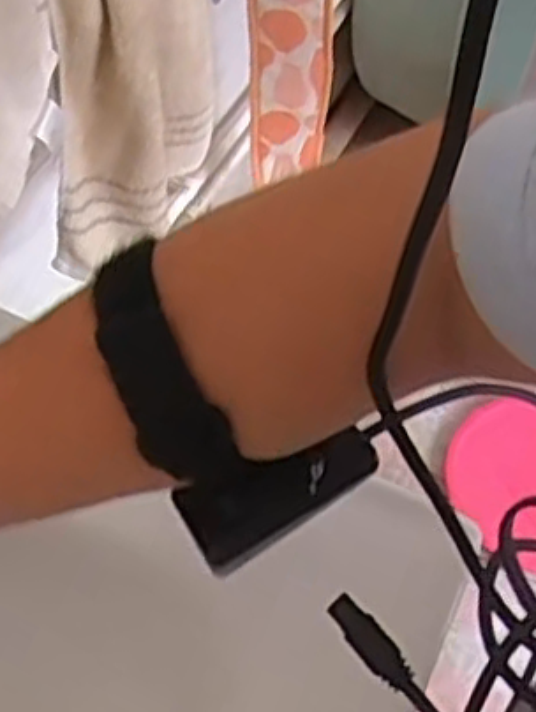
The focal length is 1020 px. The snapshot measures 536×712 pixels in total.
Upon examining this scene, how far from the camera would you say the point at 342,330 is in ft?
0.964

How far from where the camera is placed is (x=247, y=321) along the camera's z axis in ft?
0.975

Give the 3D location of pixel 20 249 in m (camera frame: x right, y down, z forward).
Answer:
(-0.238, -0.104, 0.986)

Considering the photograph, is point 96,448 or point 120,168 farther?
point 120,168

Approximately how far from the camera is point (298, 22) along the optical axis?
3.202 feet

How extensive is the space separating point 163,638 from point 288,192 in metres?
0.232

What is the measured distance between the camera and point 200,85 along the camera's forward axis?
0.771 metres

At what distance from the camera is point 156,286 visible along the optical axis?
12.04 inches

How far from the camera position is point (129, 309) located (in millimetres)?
302

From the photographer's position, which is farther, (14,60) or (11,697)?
(14,60)

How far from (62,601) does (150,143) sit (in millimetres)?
364

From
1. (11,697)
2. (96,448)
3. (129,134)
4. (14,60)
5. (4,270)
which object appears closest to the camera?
(96,448)

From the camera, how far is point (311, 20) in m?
0.973

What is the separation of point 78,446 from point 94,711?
173mm

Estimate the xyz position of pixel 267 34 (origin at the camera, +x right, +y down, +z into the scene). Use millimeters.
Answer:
(-1, -323, 1001)

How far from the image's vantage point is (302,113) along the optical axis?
108.7 cm

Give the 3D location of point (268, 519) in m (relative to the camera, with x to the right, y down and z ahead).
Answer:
(0.000, 0.055, 0.360)

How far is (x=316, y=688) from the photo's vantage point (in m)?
0.452

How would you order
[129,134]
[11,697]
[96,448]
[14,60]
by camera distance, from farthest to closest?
[129,134] → [14,60] → [11,697] → [96,448]

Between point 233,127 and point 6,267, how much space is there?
36.2 cm

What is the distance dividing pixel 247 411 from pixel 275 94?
2.656ft

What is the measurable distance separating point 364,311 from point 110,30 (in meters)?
0.410

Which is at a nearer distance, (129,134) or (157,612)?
(157,612)
